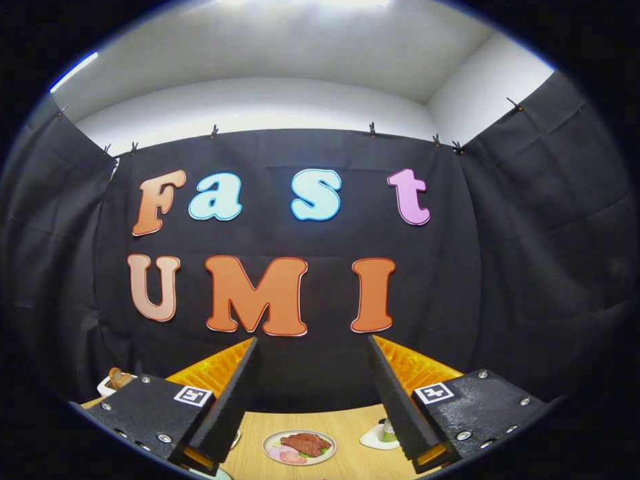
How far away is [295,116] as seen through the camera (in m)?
1.262

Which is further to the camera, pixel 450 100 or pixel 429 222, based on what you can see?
pixel 450 100

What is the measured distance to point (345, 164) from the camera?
88.1 cm

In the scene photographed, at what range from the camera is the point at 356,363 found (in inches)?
27.00

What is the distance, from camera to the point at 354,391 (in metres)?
0.654

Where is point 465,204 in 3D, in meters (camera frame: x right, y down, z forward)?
(0.663, -0.193, 0.855)

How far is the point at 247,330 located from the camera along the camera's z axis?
0.678 metres

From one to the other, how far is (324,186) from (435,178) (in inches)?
20.93

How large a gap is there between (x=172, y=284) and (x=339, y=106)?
5.395 feet

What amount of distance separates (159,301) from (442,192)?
129.8 centimetres

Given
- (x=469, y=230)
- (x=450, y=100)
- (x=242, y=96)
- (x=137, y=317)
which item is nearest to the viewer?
(x=137, y=317)

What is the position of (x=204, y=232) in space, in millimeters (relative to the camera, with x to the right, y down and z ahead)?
(-429, -36, 750)

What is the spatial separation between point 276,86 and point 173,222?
1462mm

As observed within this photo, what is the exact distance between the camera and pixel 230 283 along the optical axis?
706 millimetres

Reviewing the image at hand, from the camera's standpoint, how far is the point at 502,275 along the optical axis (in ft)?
2.282

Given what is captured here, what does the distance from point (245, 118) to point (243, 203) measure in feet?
2.863

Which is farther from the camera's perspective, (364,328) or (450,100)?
(450,100)

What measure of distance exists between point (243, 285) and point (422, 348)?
74.0 centimetres

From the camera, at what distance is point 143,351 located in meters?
0.598

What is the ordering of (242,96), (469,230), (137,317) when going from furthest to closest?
(242,96) > (469,230) > (137,317)

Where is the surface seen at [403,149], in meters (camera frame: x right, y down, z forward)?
(0.401, -0.501, 0.943)

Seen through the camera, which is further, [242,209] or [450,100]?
[450,100]

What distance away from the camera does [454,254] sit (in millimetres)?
798
